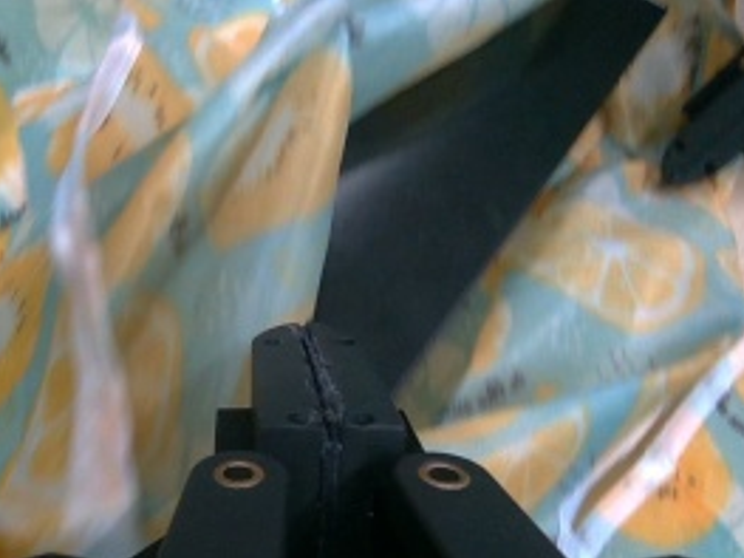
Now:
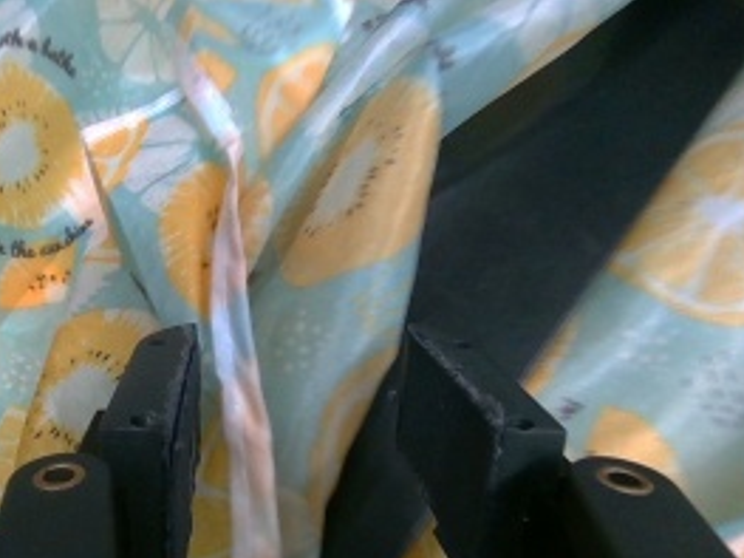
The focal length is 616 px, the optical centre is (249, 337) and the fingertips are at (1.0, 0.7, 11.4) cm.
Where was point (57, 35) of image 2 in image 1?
out of view
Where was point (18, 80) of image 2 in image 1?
out of view
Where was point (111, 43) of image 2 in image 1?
[48, 32]
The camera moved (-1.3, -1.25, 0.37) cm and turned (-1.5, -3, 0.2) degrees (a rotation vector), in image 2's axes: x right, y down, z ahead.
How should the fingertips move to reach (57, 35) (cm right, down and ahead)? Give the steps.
In image 1: out of view, so can't triangulate
Depth by eye ≈ 19.3 cm
Right of the camera = (x - centre x) * depth / focal length = (57 - 249) * 19.3 / 616 = -6.0 cm
Down from the camera = (y - centre y) * depth / focal length = (35 - 337) * 19.3 / 616 = -9.5 cm
Offset = (right, down, depth) - fingertips = (-6.0, -9.5, 19.3) - (1.0, 0.7, 11.4) = (-7.0, -10.2, 7.9) cm
Between the fingers? no
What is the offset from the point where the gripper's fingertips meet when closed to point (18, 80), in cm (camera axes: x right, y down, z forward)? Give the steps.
In image 1: out of view, so can't triangulate
Depth by eye ≈ 18.8 cm
Right of the camera = (x - centre x) * depth / focal length = (18 - 249) * 18.8 / 616 = -7.1 cm
Down from the camera = (y - centre y) * depth / focal length = (80 - 337) * 18.8 / 616 = -7.8 cm
Offset = (right, down, depth) - fingertips = (-7.1, -7.8, 18.8) - (1.0, 0.7, 11.4) = (-8.1, -8.5, 7.4) cm
Between the fingers? no
